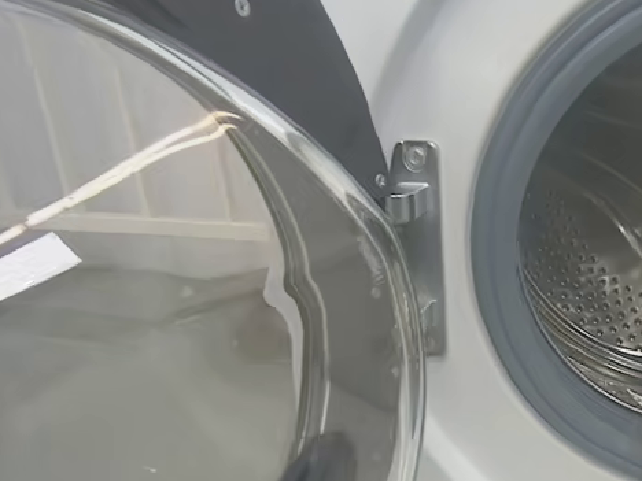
Q1. Guess how far pixel column 423, row 8 is from the lens. Report lengths in centimeters. Tell me briefly.
A1. It's about 39.3 cm away.

Q2. Please tell me the depth of pixel column 280, row 48 as seen from the camera. Report lengths in centimeters. Tell me briefly.
A2. Its depth is about 32.6 cm.

Q3. What distance separates pixel column 169, row 3 from the camera in centimeters? Tell me briefly.
A3. Maybe 28.3 cm.

Q4. Which is the more distant of pixel column 597, row 411 and pixel column 307, row 106? Tell me briefly.
A4. The more distant is pixel column 597, row 411.

Q5. Please tell me the depth of pixel column 458, row 13 as seen from the camera. Report lengths in centimeters. Tell me briefly.
A5. Somewhere near 39.7 cm.

Q6. Compute the depth of pixel column 476, row 410 in camera coordinates. Report lengths in centimeters. Tell me briefly.
A6. 45.2 cm.

Q7. Judging from the image, how far is pixel column 476, row 410 from pixel column 597, row 411 in centimeters? Tell me briefly.
A7. My estimate is 8.5 cm.

Q8. Distance from pixel column 169, row 3 to pixel column 307, row 106 in centimeters? Tell me briefly.
A8. Around 7.8 cm.

